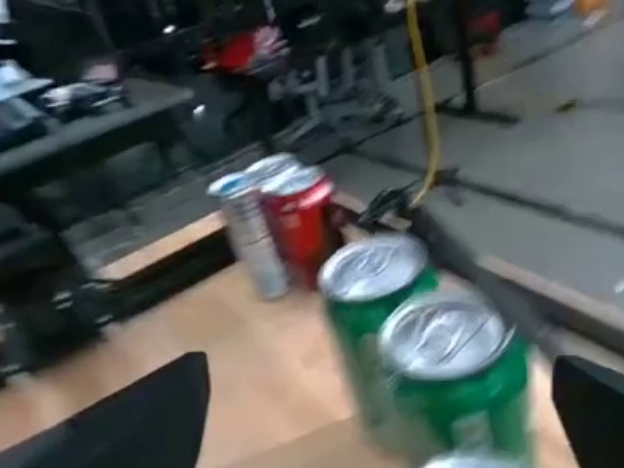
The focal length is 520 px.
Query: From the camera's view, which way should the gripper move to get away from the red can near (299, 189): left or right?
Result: Right
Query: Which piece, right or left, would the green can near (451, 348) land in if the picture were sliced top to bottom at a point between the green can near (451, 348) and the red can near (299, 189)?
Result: Right
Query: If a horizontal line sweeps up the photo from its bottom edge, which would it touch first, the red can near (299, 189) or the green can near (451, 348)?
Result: The green can
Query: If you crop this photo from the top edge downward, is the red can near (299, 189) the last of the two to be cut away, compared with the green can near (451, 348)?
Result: No
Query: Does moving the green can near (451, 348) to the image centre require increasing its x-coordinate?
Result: No
